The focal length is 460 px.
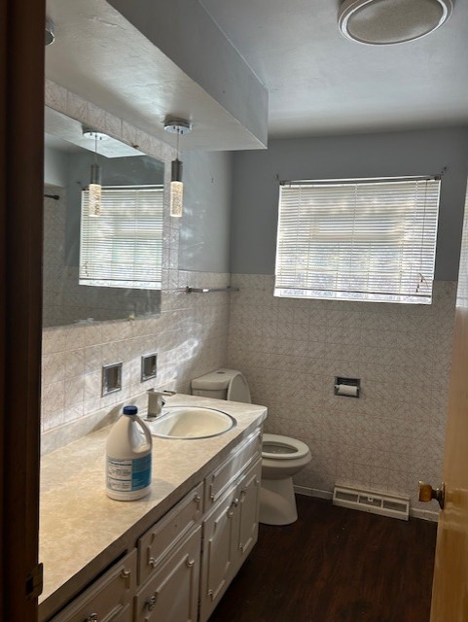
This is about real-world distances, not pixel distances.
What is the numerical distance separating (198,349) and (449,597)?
211 cm

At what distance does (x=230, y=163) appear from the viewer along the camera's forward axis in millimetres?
3254

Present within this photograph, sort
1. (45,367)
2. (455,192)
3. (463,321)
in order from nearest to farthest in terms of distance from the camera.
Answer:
(463,321), (45,367), (455,192)

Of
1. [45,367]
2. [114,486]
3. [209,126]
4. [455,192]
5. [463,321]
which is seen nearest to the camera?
[463,321]

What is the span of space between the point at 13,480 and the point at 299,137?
2992 mm

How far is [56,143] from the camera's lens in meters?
1.67

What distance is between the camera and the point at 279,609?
2119mm

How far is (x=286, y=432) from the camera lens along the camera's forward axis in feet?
10.8

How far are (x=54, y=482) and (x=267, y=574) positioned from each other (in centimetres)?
142

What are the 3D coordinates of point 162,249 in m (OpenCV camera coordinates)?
(-0.37, -0.32, 2.40)

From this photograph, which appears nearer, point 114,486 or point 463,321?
point 463,321

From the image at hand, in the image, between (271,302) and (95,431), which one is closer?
(95,431)

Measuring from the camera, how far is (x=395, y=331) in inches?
117

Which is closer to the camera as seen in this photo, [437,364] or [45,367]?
[45,367]

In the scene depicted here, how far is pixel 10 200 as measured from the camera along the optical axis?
547 mm

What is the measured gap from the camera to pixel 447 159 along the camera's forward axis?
9.23ft

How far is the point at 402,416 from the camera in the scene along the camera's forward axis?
2.99m

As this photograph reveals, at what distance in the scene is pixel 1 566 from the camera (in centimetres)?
58

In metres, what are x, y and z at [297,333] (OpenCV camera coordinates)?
(0.44, 0.16, 3.22)

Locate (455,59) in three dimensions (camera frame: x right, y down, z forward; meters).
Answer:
(0.92, -1.05, 1.92)

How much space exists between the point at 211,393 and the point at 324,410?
0.85 metres

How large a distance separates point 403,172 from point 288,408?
175 cm

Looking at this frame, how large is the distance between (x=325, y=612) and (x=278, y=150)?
8.97ft
